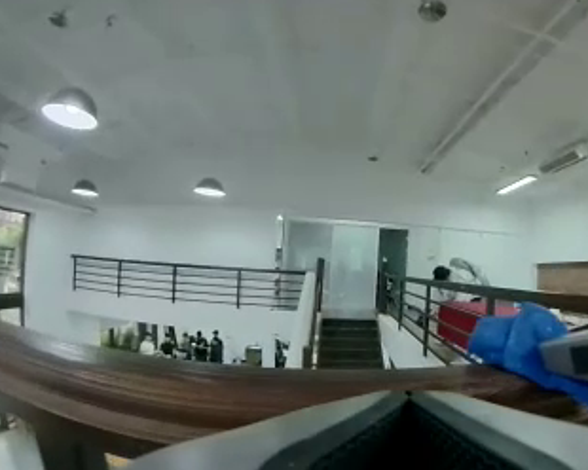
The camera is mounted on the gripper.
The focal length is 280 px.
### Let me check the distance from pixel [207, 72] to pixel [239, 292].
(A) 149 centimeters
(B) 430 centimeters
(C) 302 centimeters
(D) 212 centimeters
(B) 430 centimeters

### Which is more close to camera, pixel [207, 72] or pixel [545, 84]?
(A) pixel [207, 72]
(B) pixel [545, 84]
(B) pixel [545, 84]

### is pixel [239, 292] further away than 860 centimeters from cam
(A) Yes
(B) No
(B) No

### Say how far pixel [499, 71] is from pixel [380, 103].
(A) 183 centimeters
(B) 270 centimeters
(A) 183 centimeters

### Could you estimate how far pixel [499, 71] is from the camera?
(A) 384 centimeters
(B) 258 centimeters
(B) 258 centimeters

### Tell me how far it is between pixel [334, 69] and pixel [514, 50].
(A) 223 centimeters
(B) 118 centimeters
(A) 223 centimeters

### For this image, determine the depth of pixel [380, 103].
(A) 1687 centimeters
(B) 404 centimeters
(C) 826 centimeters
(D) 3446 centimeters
(B) 404 centimeters

